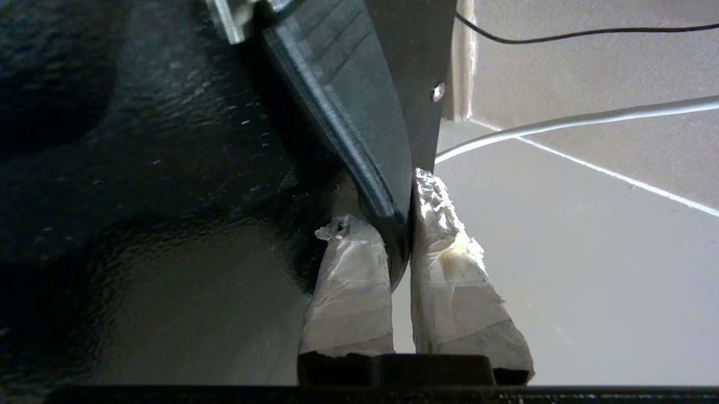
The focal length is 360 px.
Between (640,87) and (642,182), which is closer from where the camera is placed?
(640,87)

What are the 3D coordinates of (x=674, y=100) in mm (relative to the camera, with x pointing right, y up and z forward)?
(262, 88, 302)

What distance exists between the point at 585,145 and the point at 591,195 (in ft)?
0.191

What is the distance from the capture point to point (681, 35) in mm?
257

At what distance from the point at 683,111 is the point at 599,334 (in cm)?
22.0

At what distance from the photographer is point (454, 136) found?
48.2cm

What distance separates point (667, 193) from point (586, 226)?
0.096 m

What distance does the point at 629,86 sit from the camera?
0.313 metres

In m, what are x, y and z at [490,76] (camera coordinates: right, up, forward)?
(0.139, 0.139, 0.392)

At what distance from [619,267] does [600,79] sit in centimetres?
19.6

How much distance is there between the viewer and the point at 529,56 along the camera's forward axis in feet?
1.116

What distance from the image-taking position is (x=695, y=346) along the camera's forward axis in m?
0.340

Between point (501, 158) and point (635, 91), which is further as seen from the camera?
point (501, 158)

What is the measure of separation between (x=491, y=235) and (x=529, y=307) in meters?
0.088

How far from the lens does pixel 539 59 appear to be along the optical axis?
0.339 meters

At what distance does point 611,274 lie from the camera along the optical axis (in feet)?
1.241

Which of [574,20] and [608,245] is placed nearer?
[574,20]

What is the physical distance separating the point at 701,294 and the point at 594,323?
0.102 metres

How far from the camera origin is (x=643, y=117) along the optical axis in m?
0.333

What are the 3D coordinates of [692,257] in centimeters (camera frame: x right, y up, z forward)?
(33.7, -5.4, 36.7)

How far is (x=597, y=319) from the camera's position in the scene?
36.6 cm
